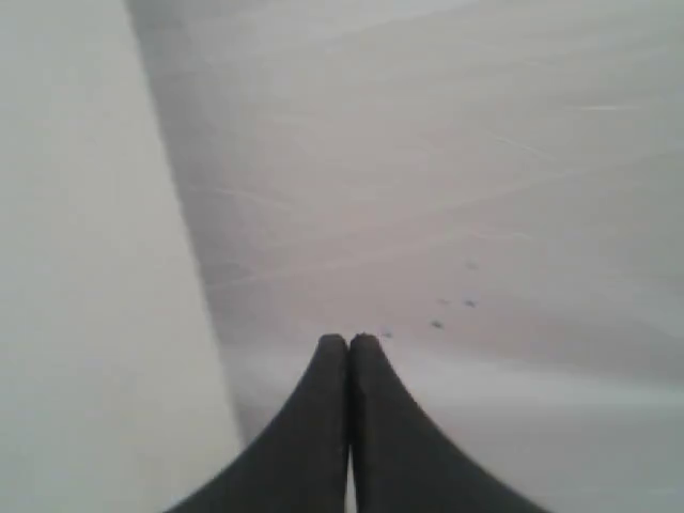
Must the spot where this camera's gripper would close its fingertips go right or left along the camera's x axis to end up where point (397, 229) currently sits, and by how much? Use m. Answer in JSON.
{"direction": "right", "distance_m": 0.082}

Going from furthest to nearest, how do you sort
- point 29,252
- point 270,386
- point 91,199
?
1. point 270,386
2. point 91,199
3. point 29,252

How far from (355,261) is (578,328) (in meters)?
0.359

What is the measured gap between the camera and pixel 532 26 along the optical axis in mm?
743

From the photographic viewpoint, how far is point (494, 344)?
0.810 metres

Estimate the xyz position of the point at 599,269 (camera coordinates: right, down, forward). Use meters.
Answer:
(0.389, 0.056, 0.798)

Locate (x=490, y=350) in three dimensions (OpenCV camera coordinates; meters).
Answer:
(0.229, 0.180, 0.811)

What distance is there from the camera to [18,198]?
0.356 metres

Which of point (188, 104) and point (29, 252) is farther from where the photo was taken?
point (188, 104)

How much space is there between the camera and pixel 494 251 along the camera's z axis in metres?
0.789

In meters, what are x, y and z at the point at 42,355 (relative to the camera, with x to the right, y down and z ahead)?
(-0.194, 0.080, 0.346)

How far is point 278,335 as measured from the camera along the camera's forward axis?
0.795 m

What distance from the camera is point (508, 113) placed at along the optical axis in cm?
76.0

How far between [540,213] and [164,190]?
0.529 meters

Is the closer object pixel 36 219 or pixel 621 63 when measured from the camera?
pixel 36 219

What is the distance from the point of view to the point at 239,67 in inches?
28.81

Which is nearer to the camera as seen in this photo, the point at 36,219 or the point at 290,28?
the point at 36,219

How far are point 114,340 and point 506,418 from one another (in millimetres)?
625

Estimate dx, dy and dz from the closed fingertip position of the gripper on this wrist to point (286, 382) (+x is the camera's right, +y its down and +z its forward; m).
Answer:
(-0.084, 0.196, 0.685)

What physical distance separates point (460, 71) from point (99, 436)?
2.049ft

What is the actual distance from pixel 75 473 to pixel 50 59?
1.033 feet

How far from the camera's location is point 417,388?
816 mm

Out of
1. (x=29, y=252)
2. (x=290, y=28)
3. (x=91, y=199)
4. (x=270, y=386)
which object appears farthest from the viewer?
(x=270, y=386)

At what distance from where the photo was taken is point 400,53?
73.9cm

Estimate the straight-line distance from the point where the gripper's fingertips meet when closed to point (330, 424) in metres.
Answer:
0.039

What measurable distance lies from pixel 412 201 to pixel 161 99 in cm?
37.5

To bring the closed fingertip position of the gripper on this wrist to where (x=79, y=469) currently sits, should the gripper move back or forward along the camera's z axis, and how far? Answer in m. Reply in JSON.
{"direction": "forward", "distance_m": 0.241}
